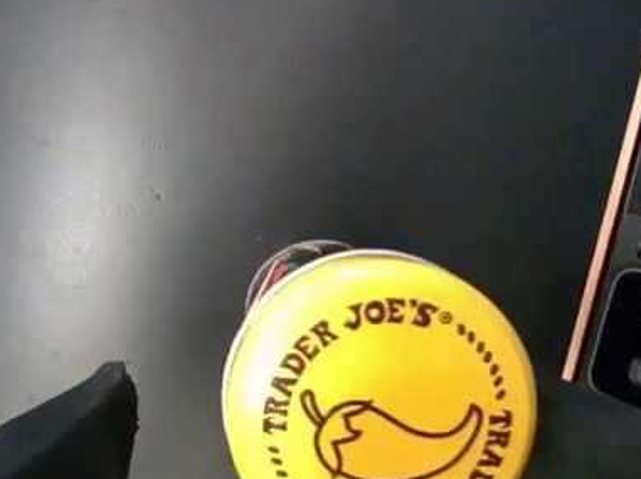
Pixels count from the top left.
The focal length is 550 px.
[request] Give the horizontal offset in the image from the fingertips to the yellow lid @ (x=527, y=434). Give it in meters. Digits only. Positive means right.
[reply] 0.030
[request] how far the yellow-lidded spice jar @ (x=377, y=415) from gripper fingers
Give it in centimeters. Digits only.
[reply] 3.1
